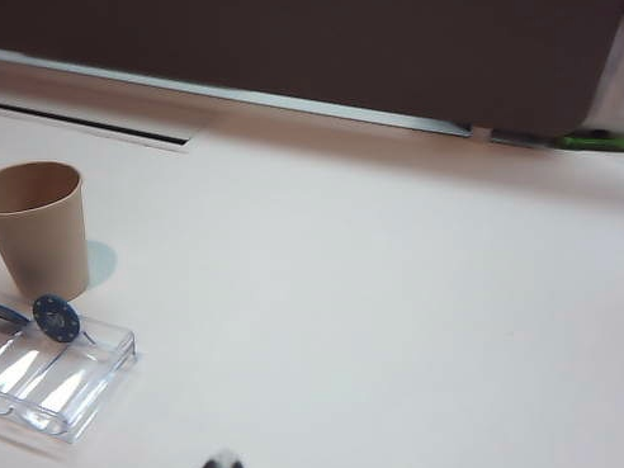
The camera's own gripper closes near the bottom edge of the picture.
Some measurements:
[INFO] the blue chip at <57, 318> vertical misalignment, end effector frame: down: 177 mm
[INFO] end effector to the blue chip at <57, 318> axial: 249 mm
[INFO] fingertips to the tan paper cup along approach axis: 293 mm
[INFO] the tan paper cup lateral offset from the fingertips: left: 173 mm
